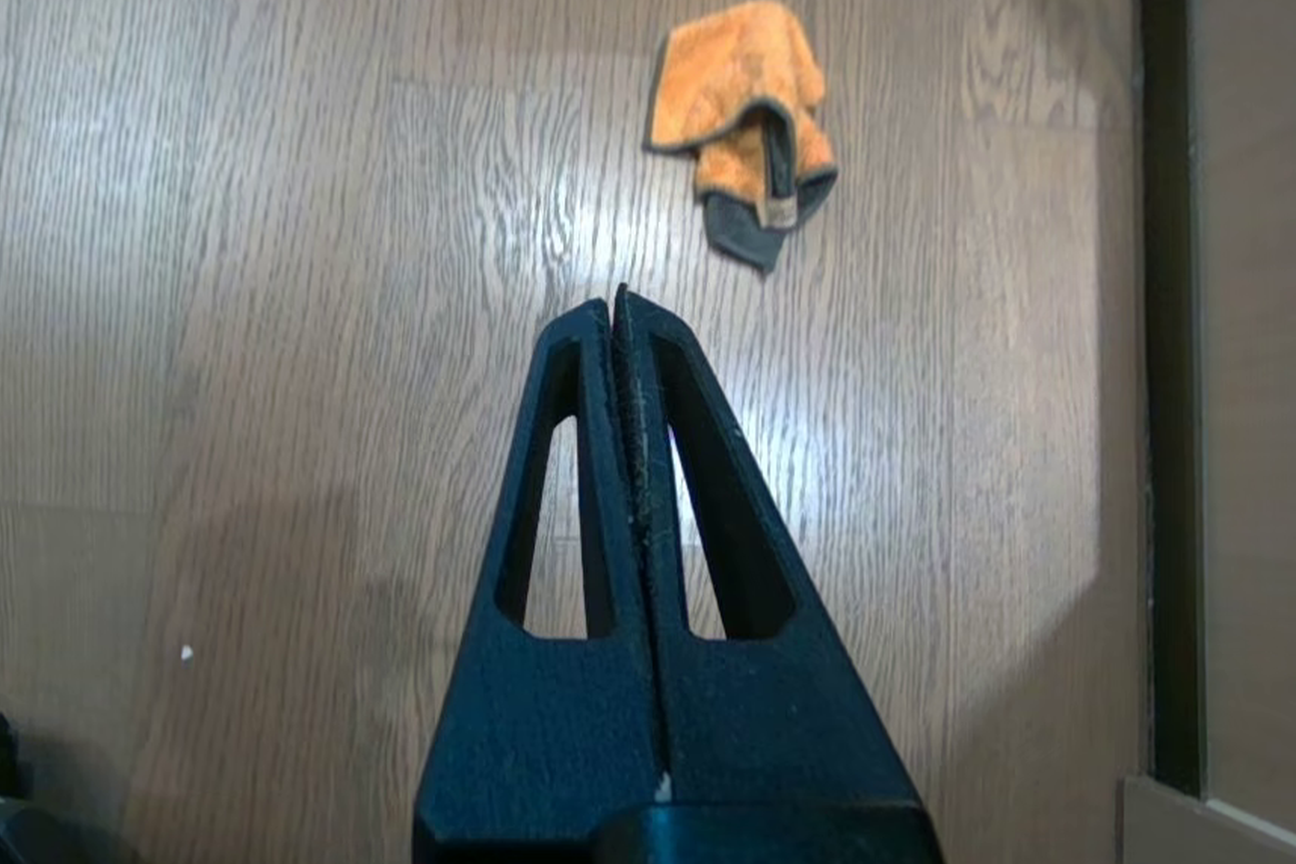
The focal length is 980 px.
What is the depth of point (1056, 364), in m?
0.631
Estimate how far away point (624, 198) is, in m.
0.648
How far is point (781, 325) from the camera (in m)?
0.637
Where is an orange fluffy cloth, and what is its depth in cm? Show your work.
Position in the image: (743, 85)
Endpoints: (697, 20), (788, 233)
Span in the image = sqrt((788 - 697)^2 + (233 - 20)^2) = 232 px
Real span ≈ 15.7 cm
Depth = focal length * real span / span in the image = 980 * 15.7 / 232 = 66.3 cm
